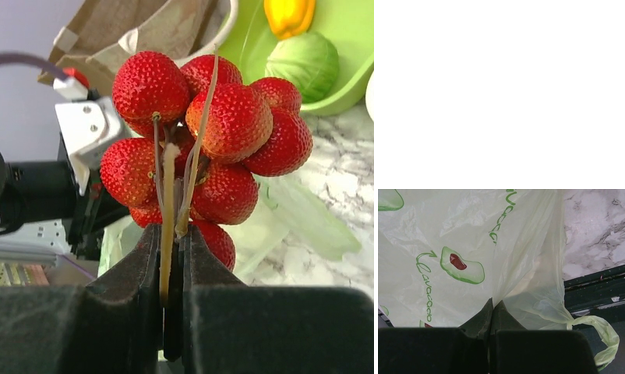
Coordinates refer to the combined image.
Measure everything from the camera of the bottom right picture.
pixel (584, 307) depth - 0.363 metres.
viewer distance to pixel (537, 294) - 0.298 metres.
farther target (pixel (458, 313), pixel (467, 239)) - Pixel (458, 313).
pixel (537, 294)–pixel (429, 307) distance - 0.232 metres.
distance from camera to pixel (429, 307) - 0.329 metres.
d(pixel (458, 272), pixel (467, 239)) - 0.068 metres.
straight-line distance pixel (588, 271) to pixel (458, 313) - 0.290 metres.
